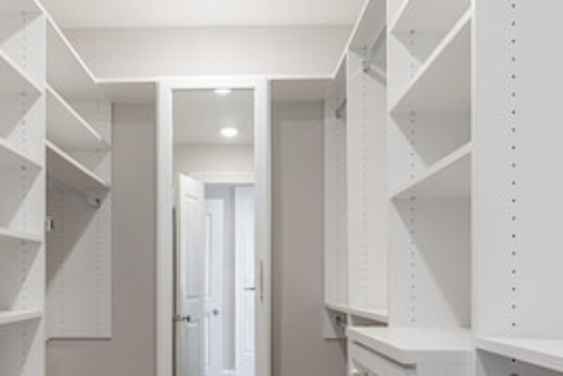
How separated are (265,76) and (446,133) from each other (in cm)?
151

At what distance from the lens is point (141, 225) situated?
3.66m

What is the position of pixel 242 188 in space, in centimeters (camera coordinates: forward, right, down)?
(330, -20, 1)

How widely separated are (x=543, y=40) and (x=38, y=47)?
1749 mm

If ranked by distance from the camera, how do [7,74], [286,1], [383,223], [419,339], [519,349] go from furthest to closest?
1. [286,1]
2. [383,223]
3. [7,74]
4. [419,339]
5. [519,349]

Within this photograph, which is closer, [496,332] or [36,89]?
[496,332]

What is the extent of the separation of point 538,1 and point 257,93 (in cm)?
208

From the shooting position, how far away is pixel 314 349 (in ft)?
11.9

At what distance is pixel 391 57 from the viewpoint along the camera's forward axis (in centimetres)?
209

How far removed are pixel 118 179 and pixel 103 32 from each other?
838mm

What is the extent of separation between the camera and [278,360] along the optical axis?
3.59 m

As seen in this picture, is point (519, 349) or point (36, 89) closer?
point (519, 349)

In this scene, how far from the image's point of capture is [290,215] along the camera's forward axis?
12.2 feet

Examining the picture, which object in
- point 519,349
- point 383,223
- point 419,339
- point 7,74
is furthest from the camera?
point 383,223

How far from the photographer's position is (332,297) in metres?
3.61

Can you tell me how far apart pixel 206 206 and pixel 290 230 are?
2.05ft

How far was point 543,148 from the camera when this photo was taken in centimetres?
134

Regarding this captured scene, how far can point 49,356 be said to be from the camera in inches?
139

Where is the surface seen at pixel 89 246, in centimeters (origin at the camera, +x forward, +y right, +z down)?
(362, -109, 33)

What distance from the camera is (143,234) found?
3657 millimetres

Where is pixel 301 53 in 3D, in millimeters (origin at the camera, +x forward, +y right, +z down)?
(3844, 92, -728)

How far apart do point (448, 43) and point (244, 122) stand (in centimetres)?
191

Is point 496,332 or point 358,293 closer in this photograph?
point 496,332
